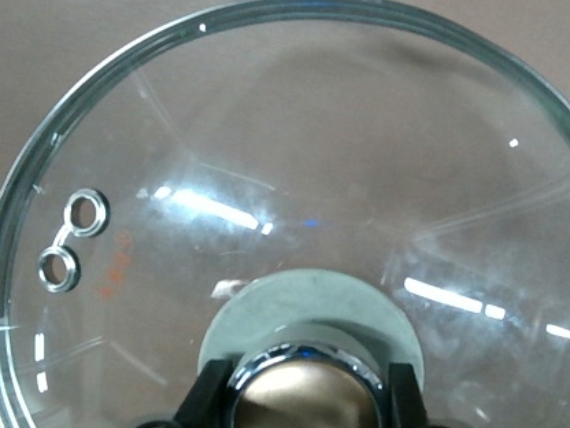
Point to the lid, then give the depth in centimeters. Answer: (x=311, y=174), 24.6 cm
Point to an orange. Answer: I can't see the orange here.
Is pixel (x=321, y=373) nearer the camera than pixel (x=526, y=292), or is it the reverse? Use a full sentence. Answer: Of pixel (x=526, y=292) and pixel (x=321, y=373), the one nearer the lens is pixel (x=321, y=373).
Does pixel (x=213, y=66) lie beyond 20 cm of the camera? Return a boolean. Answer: true
